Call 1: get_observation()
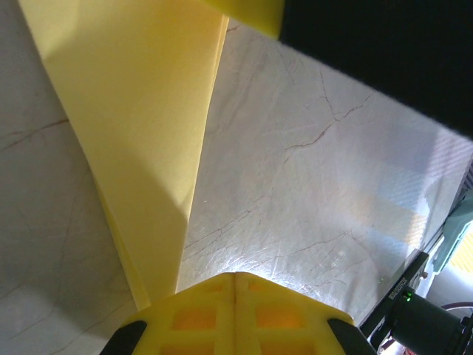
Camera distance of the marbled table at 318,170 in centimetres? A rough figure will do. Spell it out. Thirteen centimetres
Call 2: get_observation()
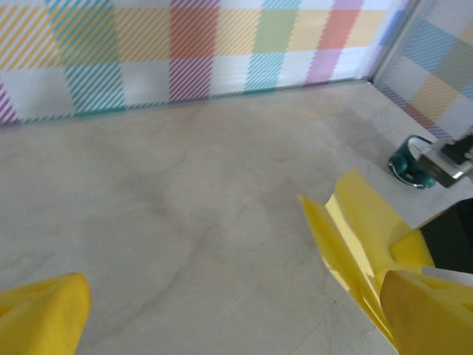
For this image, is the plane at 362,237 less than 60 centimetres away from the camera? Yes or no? Yes
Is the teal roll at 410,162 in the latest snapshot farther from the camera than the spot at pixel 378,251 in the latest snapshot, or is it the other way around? The teal roll at 410,162 in the latest snapshot
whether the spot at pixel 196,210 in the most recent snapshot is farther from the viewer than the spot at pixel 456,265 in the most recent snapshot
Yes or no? Yes
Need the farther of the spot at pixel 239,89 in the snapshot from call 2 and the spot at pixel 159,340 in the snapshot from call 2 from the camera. The spot at pixel 239,89 in the snapshot from call 2
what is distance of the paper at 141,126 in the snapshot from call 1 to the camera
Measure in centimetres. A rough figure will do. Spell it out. Seven centimetres
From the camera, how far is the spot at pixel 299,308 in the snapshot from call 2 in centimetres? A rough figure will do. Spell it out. Thirty-five centimetres
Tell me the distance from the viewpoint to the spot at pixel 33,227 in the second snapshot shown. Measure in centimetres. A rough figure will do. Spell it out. Thirty-six centimetres
